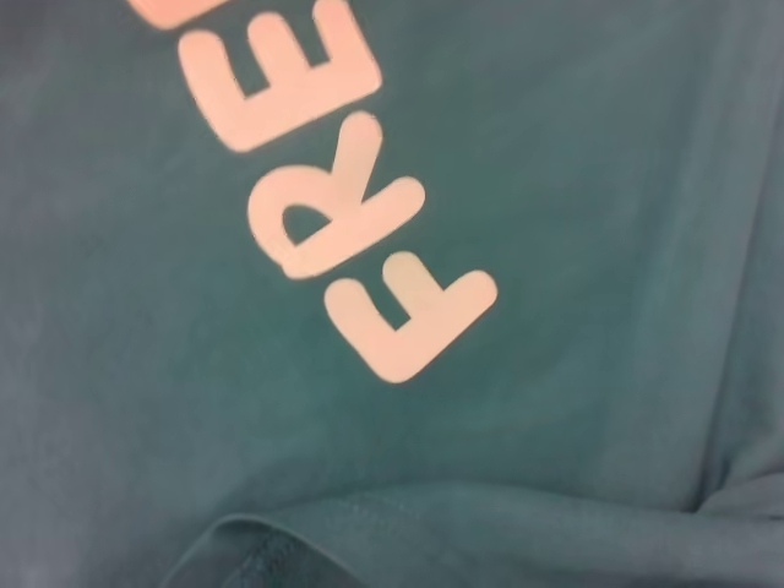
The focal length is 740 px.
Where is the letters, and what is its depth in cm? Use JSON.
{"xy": [355, 233], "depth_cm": 21.0}
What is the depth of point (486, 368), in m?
0.22
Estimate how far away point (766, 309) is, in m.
0.25
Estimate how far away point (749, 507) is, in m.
0.23
